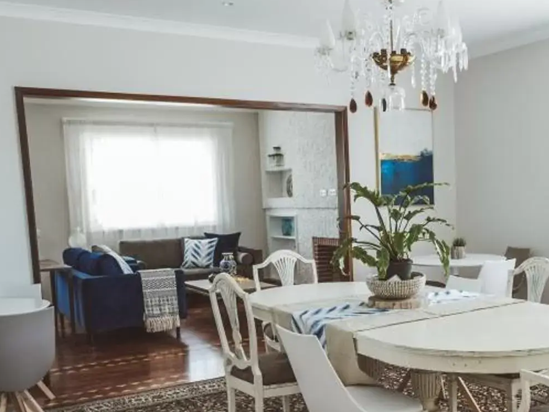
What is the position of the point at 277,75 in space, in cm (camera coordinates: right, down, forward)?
(8, -108, 587)

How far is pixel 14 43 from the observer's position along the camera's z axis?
16.5 feet

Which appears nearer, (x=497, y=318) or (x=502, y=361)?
(x=502, y=361)

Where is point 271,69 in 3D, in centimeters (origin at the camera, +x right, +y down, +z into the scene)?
(3, -113, 586)

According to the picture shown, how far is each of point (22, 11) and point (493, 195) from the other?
4.12 metres

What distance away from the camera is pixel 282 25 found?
5.55m

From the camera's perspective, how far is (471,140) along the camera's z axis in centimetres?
643

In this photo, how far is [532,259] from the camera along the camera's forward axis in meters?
3.62

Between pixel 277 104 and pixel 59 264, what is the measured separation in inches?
172

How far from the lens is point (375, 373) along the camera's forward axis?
11.1ft

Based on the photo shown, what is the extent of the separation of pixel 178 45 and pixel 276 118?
415 centimetres

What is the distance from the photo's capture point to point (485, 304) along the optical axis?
298cm

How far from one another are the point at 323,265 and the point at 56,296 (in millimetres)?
2876

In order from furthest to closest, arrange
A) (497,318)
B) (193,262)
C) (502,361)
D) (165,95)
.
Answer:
(193,262) > (165,95) > (497,318) > (502,361)

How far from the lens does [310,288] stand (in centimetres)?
374

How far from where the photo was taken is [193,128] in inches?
380

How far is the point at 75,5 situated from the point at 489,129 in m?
3.64

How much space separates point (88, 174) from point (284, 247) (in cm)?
272

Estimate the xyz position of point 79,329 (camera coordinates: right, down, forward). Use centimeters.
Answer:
(-181, 121, 668)

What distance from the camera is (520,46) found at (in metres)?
5.85

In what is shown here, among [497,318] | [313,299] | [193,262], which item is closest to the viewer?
[497,318]

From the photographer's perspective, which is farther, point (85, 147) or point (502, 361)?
point (85, 147)

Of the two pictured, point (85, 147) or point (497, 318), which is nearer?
point (497, 318)
